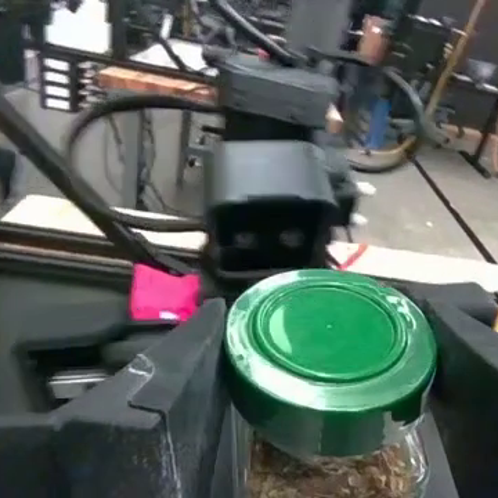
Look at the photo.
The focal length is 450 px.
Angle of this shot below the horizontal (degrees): 32°
